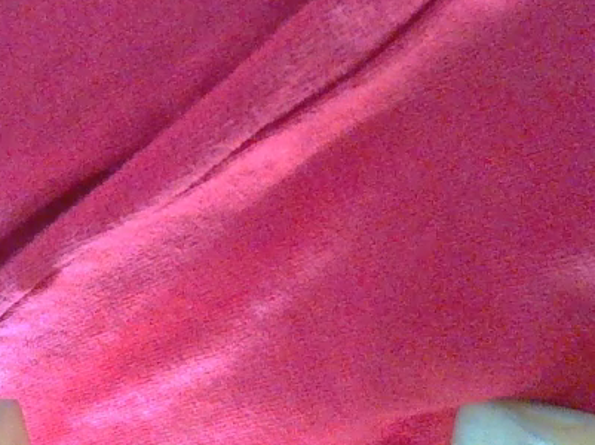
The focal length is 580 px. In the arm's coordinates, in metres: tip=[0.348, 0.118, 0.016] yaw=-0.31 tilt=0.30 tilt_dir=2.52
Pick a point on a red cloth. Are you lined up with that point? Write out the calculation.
Red cloth: pixel (248, 156)
Spot straight below the gripper: (248, 421)
Error right in the image: about 0.000 m
Error up in the image: about 0.043 m
Image right, in the arm's axes = (cos(yaw), sin(yaw)) = (cos(-0.31), sin(-0.31)) = (0.952, -0.305)
Image up, in the arm's axes = (-sin(yaw), cos(yaw)) = (0.305, 0.952)
Move = error right * image right + error up * image up = 0.000 * (0.952, -0.305) + 0.043 * (0.305, 0.952) = (0.013, 0.041) m
Target = tip + move = (0.348, 0.118) + (0.013, 0.041) = (0.361, 0.159) m
Distance to move = sqrt(0.013^2 + 0.041^2) = 0.043 m
Lined up (within 0.02 m)? 0.043 >= 0.02, so no
